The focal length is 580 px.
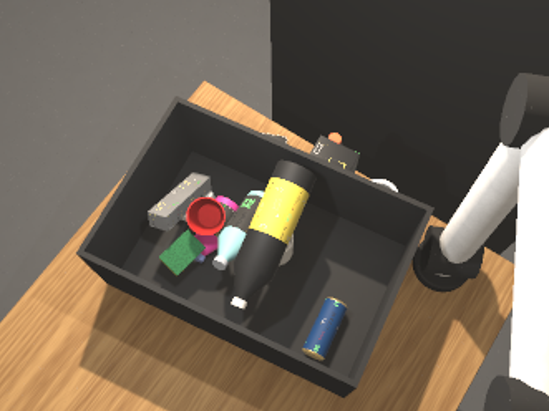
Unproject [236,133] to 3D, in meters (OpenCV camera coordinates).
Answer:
(-0.082, -0.154, 1.282)

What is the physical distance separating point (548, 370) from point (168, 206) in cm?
83.8

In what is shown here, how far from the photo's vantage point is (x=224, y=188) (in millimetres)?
1440

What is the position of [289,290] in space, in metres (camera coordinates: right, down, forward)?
(0.034, 0.198, 1.335)

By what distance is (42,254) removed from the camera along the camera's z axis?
2.203m

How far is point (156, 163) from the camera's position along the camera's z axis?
130.8 cm

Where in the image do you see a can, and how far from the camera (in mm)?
(324, 328), 1245 mm

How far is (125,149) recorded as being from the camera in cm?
237.7

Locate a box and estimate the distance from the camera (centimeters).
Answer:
[178,201], 128.6 centimeters

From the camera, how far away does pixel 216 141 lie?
136.6 centimetres

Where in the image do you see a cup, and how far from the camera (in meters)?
(206, 216), 1.329 meters

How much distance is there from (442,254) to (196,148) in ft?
2.107

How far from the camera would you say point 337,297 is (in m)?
1.327

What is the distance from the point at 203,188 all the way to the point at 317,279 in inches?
13.34

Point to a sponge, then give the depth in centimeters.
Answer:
[181, 252], 128.6 centimeters

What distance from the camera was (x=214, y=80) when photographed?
2506 mm

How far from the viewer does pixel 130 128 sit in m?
2.416
